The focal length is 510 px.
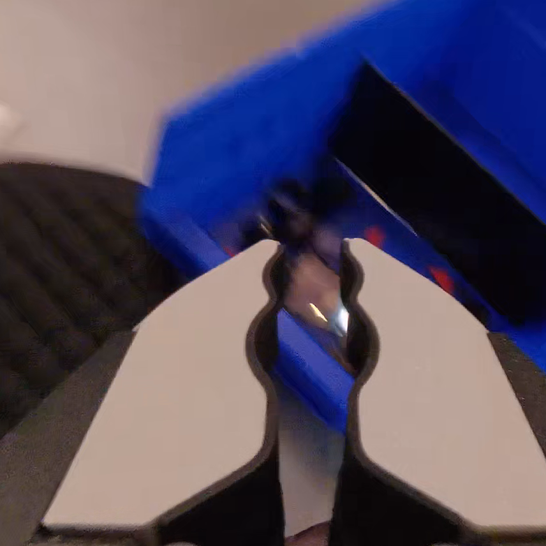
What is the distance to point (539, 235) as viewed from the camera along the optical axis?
0.892 feet

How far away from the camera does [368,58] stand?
0.306m

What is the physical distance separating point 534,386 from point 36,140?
30.8 cm

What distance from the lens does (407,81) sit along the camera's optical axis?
0.379m

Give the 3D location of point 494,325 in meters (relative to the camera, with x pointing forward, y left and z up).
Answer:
(0.319, -0.144, -0.034)

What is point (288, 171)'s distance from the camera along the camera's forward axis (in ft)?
1.102

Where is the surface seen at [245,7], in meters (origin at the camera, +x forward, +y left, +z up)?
(0.401, 0.019, 0.204)

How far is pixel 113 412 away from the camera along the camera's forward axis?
0.080 meters

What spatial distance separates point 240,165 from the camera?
0.283m

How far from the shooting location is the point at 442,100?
40.7cm

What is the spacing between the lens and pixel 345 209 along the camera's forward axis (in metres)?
0.334

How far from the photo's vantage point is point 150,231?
0.853 ft

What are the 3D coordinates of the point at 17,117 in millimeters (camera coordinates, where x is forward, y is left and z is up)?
(317, 146, 90)
